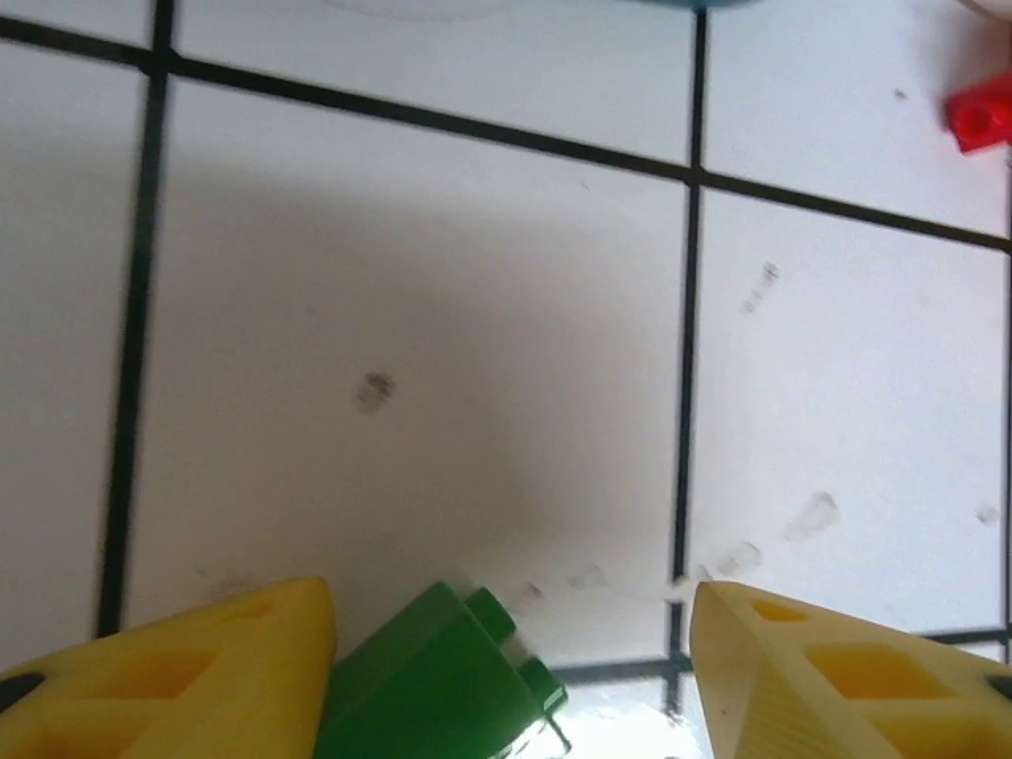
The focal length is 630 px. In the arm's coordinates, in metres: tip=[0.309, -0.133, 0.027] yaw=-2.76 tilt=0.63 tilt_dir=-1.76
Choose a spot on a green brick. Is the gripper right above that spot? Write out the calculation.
Green brick: at (435, 679)
Spot straight below the gripper: (478, 585)
Gap right in the image ≈ -0.010 m
Gap up in the image ≈ -0.010 m
Image right, in the arm's axes = (cos(yaw), sin(yaw)) = (cos(-2.76), sin(-2.76)) = (-0.928, -0.372)
Image up, in the arm's axes = (-sin(yaw), cos(yaw)) = (0.372, -0.928)
Move = gap right × image right + gap up × image up = -0.010 × (-0.928, -0.372) + (-0.010) × (0.372, -0.928) = (0.006, 0.013) m
New position = tip + move = (0.309, -0.133) + (0.006, 0.013) = (0.315, -0.120) m
Length of the move = √(0.006² + 0.013²) = 0.014 m
Lined up (within 0.02 m)? 0.014 < 0.02, so yes
